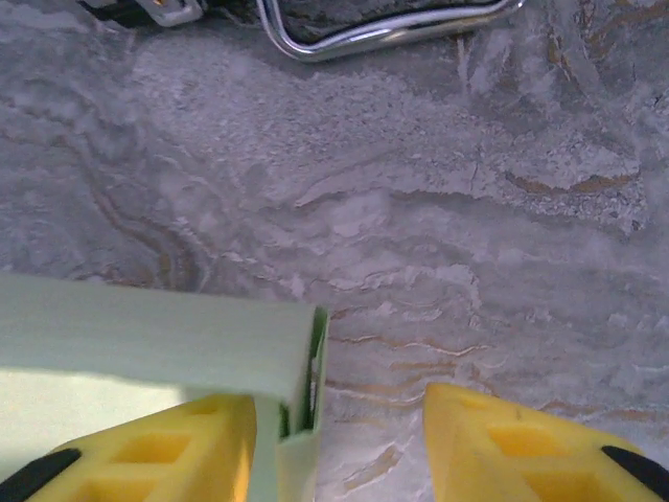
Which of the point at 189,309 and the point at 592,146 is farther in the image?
the point at 592,146

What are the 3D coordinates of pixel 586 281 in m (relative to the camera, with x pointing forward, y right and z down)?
(0.130, 0.081, 0.010)

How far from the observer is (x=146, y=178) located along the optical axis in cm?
19.5

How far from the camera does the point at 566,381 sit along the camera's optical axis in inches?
5.04

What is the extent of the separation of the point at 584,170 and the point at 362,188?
0.077 metres

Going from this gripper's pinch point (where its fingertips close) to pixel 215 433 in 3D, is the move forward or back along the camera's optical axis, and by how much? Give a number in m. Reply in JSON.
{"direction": "back", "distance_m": 0.023}

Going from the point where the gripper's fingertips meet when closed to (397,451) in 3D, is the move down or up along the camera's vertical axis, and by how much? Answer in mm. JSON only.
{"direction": "down", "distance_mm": 34}

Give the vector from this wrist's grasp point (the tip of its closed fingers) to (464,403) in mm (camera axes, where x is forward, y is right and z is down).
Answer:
(-13, 24, -5)

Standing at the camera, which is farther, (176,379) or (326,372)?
(326,372)

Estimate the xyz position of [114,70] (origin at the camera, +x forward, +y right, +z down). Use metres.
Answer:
(0.214, -0.117, -0.096)

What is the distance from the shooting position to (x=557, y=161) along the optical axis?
139 mm

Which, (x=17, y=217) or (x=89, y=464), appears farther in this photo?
(x=17, y=217)

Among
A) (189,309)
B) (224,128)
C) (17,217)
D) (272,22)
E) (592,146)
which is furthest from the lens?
(17,217)

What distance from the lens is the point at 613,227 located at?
0.428 feet

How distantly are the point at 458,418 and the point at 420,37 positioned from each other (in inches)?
5.54

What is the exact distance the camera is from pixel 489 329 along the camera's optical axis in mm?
137

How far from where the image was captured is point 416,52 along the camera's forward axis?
16.1 centimetres

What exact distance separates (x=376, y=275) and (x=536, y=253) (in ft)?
0.181

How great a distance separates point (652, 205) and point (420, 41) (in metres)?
0.102

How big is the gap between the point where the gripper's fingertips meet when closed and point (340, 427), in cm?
6.2

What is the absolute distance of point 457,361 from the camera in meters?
0.139

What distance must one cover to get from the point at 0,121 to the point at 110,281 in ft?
0.442

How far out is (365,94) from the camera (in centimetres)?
16.5

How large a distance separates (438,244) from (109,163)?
167 mm

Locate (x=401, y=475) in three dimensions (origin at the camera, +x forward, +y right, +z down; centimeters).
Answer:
(13.9, 2.3, 7.7)

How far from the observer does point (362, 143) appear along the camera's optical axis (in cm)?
16.3

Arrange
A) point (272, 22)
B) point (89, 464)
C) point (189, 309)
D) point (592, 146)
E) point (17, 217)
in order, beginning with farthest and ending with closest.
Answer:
point (17, 217) > point (272, 22) > point (592, 146) > point (189, 309) > point (89, 464)
